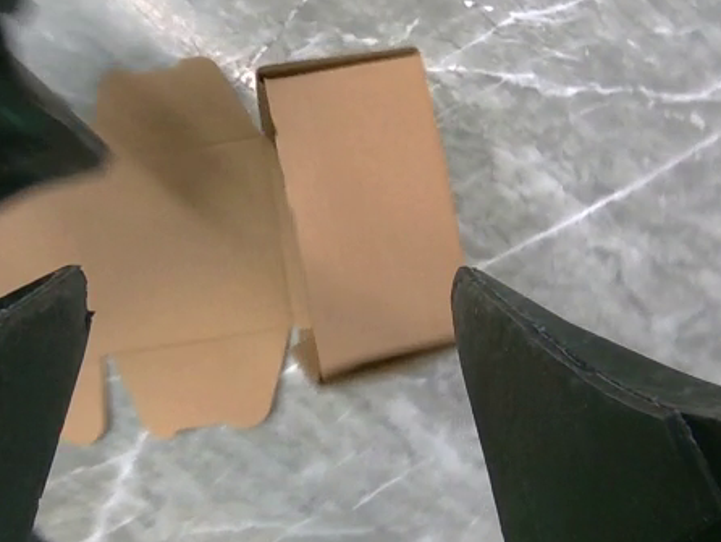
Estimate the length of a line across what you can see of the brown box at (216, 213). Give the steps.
Real size ≈ 19.4 cm
Edge pixels: (186, 60), (257, 422)
Apparent size = √((257 - 186)² + (422 - 60)²) = 369 px
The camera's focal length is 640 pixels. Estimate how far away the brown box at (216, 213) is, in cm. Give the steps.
Distance = focal length · real size / apparent size = 640 · 19.4 / 369 = 33.6 cm
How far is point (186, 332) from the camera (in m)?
0.334
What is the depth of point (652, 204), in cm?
32.4
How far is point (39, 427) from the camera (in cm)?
12.1
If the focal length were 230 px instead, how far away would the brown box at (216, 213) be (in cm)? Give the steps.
Distance = focal length · real size / apparent size = 230 · 19.4 / 369 = 12.1 cm
